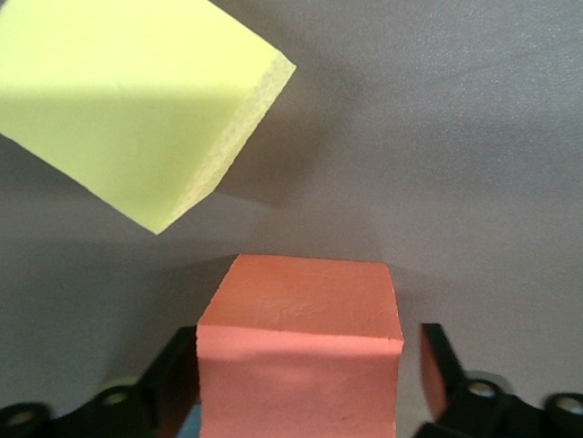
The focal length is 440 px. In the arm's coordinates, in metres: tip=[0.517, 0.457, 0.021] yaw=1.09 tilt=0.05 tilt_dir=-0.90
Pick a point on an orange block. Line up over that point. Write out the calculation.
Orange block: pixel (297, 357)
Spot straight below the gripper: (311, 338)
Gap right in the picture ≈ 0.000 m
Gap up in the picture ≈ 0.016 m, ignoring height (the point only appears below the landing spot because of the viewpoint)
Picture right, in the arm's axes = (cos(yaw), sin(yaw)) = (cos(1.09), sin(1.09)) = (0.462, 0.887)
Picture up, in the arm's axes = (-sin(yaw), cos(yaw)) = (-0.887, 0.462)
Move = gap right × picture right + gap up × picture up = 0.000 × (0.462, 0.887) + 0.016 × (-0.887, 0.462) = (-0.014, 0.007) m
New position = tip + move = (0.517, 0.457) + (-0.014, 0.007) = (0.503, 0.464) m
Length of the move = √((-0.014)² + 0.007²) = 0.016 m
Lined up already (within 0.02 m)? 0.016 < 0.02, so yes
